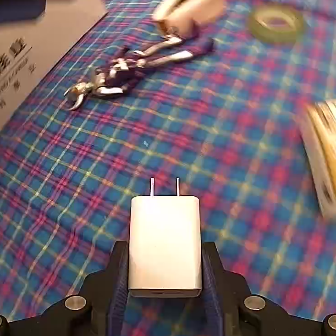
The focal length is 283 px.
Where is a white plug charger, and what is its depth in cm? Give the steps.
Position in the image: (164, 232)
Endpoints: (165, 195), (165, 297)
Size in pixels = 297 - 195 = 102 px
Real size ≈ 4.3 cm
Depth = focal length * real size / size in pixels = 283 * 4.3 / 102 = 11.9 cm
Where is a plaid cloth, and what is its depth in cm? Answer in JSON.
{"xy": [256, 278], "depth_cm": 11.9}
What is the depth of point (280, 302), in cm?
11.0
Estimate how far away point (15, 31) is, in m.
0.188
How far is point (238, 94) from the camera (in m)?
0.169
